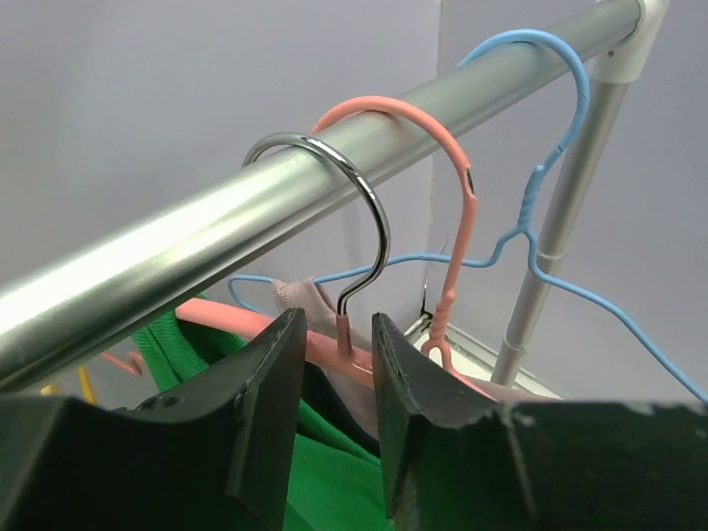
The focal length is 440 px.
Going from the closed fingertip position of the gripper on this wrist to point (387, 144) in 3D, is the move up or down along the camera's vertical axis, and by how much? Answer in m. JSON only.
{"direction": "up", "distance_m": 0.050}

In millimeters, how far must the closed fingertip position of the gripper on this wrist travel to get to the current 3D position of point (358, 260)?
404

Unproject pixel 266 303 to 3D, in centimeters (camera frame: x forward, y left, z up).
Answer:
(45.6, 9.0, -3.5)

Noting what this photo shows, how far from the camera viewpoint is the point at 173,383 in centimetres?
21.2

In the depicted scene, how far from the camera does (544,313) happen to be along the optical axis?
607 millimetres

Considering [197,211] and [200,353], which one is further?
[200,353]

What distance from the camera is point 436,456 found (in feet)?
0.149

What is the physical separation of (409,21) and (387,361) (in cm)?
43.8

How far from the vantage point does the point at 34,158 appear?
245 millimetres

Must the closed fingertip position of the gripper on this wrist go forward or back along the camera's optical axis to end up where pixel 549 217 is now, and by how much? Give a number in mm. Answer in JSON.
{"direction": "forward", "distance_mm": 151}

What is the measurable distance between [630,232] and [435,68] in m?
0.282

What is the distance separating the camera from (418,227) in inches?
24.88

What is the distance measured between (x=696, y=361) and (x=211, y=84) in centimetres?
55.9

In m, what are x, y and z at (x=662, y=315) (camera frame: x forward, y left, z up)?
(0.476, -0.344, -0.050)

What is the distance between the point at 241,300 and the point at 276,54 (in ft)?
0.743

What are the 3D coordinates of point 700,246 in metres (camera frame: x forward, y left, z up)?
(0.412, -0.334, 0.023)

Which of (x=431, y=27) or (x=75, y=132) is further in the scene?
(x=431, y=27)

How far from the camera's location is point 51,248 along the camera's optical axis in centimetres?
27.2

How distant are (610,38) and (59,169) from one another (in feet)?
0.966

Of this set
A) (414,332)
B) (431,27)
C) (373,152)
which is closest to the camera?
(373,152)

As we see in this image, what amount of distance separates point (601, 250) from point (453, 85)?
1.455 feet

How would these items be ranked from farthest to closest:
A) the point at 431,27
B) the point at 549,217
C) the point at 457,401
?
the point at 431,27 > the point at 549,217 > the point at 457,401

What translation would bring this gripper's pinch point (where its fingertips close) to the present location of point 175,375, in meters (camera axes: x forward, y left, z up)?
(0.057, 0.079, -0.033)

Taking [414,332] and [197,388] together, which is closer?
[197,388]

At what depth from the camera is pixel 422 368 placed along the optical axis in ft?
0.301

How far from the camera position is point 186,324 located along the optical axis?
193 mm

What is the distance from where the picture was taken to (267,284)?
44.6 cm
